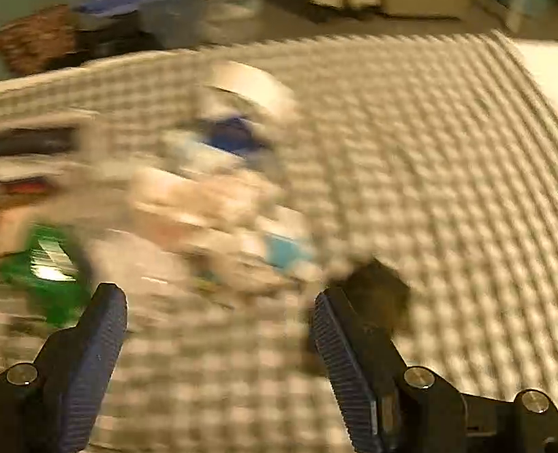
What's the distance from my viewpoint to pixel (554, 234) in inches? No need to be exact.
12in
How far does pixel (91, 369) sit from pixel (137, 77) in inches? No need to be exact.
15in
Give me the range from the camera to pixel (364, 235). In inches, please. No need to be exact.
12in
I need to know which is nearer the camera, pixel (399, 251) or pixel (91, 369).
pixel (91, 369)
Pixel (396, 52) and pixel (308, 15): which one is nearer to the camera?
pixel (396, 52)
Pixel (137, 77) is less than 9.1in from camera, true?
no
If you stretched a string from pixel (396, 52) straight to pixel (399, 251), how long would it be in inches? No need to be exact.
9in
